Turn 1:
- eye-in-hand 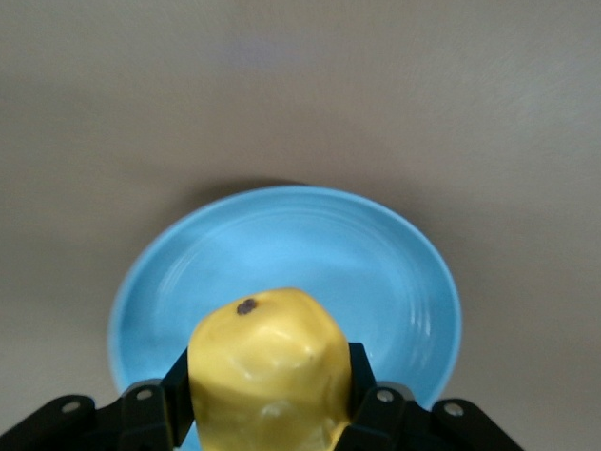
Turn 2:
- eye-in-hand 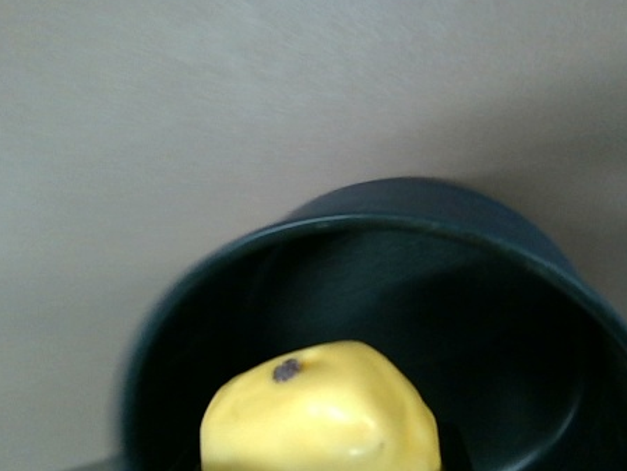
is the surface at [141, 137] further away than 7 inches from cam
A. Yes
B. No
A
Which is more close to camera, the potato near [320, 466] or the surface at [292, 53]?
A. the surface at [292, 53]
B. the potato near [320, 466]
B
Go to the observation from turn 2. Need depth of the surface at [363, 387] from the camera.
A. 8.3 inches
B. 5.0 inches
B
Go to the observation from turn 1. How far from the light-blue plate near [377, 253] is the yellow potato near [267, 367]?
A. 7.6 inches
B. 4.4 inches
B
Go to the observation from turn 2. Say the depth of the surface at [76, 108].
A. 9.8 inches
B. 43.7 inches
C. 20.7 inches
A
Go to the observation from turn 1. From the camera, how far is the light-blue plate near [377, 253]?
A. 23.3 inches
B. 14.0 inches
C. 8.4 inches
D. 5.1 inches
C
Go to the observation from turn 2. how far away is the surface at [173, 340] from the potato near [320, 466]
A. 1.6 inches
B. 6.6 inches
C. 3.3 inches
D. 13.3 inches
C
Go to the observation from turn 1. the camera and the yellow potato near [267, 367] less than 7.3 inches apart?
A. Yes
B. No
A
